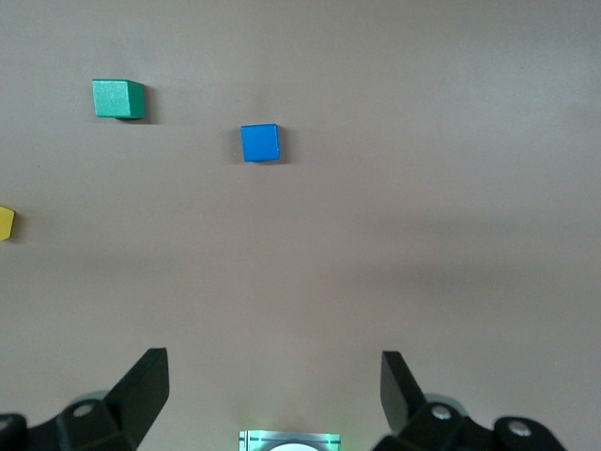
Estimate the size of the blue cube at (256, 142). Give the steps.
True size ≈ 5.3 cm
Edges: (241, 144), (279, 141)
Size in the image = √((279 − 241)² + (144 − 141)²) = 38 px
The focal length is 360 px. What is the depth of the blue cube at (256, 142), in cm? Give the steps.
Depth = focal length × true size ÷ size in the image = 360 × 5.3 ÷ 38 = 50.2 cm
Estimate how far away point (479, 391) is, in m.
0.677
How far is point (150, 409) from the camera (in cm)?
13.4
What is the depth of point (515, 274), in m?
0.618
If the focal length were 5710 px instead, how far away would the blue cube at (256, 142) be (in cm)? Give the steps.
Depth = focal length × true size ÷ size in the image = 5710 × 5.3 ÷ 38 = 796.4 cm
